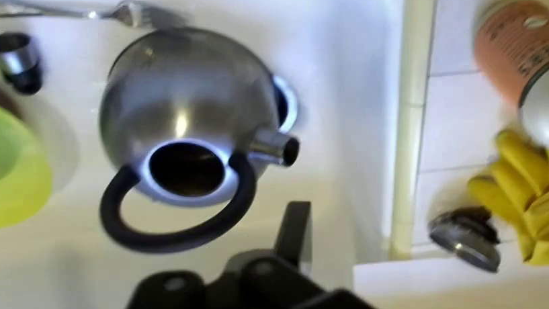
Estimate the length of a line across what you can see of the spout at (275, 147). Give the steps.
Physical size ≈ 4.9 cm
Opposite edges: (251, 141), (298, 153)
Size in pixels = sqrt((298 - 251)^2 + (153 - 141)^2) = 49 px
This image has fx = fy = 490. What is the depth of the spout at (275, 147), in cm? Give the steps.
Distance from the camera = focal length * physical size / size in pixels = 490 * 4.9 / 49 = 49.0 cm
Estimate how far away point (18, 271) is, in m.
0.671
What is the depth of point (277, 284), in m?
0.109
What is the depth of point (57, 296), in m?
0.648
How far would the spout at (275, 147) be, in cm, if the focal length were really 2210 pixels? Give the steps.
Distance from the camera = focal length * physical size / size in pixels = 2210 * 4.9 / 49 = 221.0 cm
